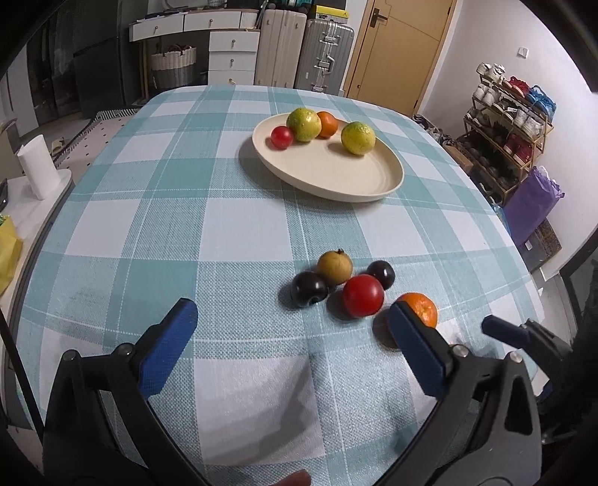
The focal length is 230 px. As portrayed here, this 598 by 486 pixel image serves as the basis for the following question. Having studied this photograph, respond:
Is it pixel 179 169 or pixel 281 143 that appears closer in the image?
pixel 179 169

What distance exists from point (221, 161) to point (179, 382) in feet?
0.767

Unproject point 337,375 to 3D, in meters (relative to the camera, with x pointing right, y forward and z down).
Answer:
(0.030, 0.134, 0.096)

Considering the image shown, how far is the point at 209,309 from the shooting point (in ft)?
0.490

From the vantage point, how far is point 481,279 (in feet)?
0.694

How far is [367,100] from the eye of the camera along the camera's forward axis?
205.8cm

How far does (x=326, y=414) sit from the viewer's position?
115mm

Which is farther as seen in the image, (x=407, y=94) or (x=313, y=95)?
(x=407, y=94)

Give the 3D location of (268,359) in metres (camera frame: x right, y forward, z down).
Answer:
(-0.016, 0.135, 0.083)

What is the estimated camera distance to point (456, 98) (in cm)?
155.4

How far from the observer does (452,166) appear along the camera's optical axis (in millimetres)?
404

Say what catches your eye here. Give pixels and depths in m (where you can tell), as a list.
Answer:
- table (148, 224): 0.183 m
- plate (388, 184)
- red tomato (362, 295): 0.149 m
- small orange (328, 123): 0.305 m
- small red fruit (281, 137): 0.270 m
- big orange (421, 308)

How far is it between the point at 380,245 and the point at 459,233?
0.148m

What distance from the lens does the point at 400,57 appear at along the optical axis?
1626 mm

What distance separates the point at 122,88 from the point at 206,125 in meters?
1.757

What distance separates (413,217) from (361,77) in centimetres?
228.7

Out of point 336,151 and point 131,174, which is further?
point 336,151

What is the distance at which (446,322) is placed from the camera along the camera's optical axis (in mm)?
170
